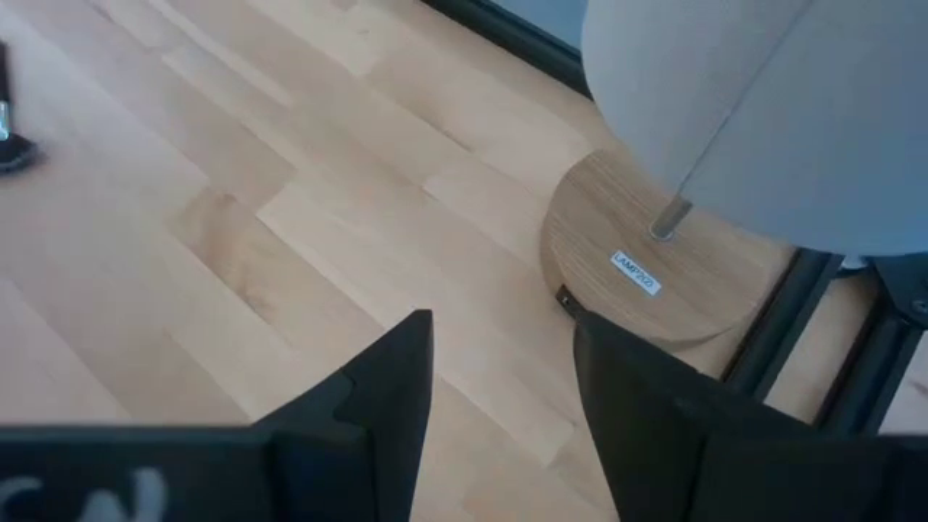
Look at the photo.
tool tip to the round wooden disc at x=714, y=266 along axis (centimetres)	17
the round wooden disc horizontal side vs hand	right
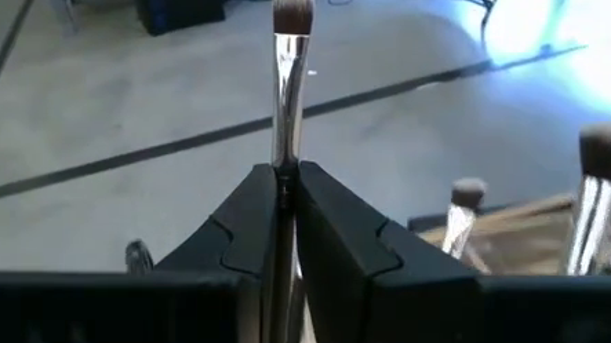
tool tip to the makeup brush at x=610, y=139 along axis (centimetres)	6
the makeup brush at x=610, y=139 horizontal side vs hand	right
